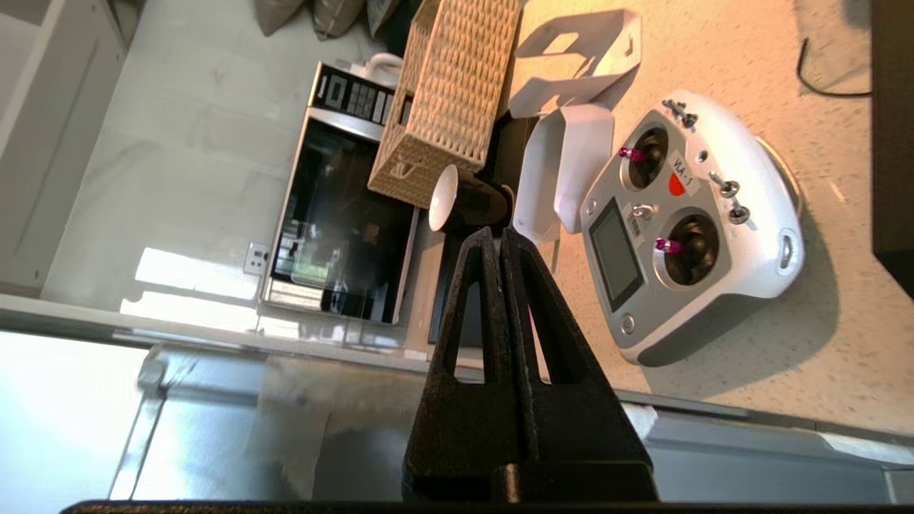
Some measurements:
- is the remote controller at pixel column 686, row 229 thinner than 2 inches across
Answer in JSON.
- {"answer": false}
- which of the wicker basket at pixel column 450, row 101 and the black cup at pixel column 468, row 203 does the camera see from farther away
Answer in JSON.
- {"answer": "wicker basket"}
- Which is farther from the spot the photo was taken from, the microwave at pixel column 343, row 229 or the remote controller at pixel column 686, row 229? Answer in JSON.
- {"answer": "microwave"}
